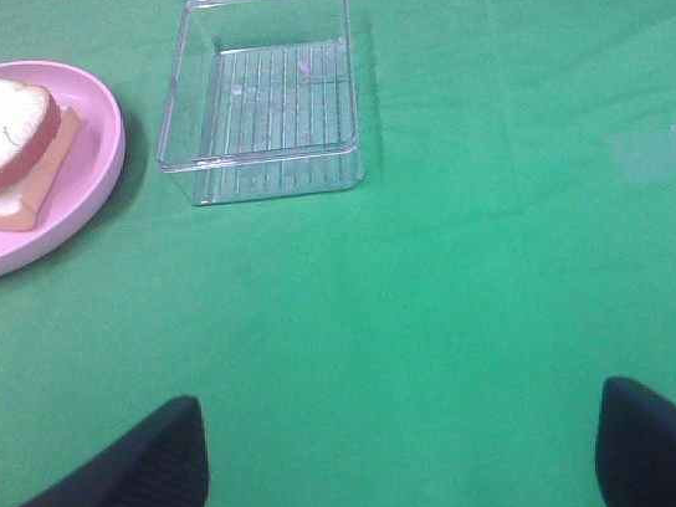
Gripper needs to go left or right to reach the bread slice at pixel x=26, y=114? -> left
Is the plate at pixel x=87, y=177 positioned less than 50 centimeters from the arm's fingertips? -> yes
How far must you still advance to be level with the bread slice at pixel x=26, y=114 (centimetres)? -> 36.5
